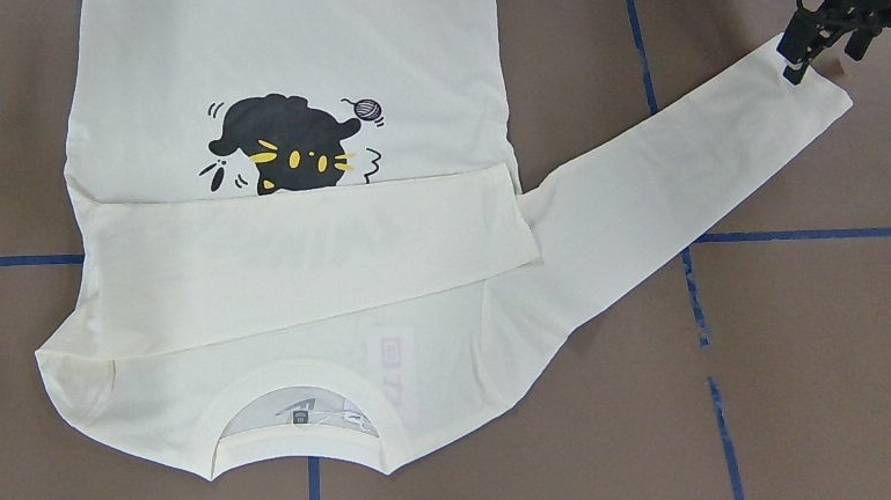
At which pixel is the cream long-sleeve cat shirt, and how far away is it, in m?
(304, 214), 0.841 m
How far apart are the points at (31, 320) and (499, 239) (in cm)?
47.7
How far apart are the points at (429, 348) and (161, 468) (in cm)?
27.5
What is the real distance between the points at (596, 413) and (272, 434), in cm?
31.3
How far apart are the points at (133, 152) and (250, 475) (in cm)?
35.5
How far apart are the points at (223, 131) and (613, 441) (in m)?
0.51
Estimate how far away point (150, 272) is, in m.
0.81
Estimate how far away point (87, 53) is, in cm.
91.5
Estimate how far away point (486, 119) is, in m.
0.90
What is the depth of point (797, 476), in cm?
75.9
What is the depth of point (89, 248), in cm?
81.2
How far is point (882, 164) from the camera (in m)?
0.91
